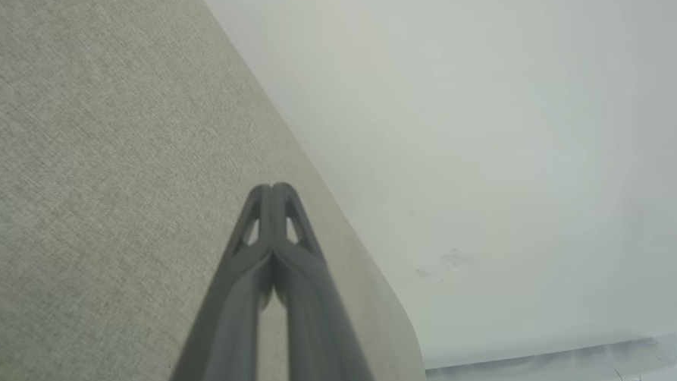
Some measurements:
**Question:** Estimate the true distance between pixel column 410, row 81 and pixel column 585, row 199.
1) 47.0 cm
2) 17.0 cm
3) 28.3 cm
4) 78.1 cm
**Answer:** 1

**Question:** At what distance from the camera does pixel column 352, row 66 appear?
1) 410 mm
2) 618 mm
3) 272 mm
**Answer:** 2

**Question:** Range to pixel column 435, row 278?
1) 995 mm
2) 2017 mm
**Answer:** 1

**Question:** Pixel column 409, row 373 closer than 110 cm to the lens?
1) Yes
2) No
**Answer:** 1

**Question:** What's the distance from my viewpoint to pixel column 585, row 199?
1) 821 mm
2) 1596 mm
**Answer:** 1

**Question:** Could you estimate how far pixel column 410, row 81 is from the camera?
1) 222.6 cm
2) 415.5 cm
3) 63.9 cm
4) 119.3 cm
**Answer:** 3

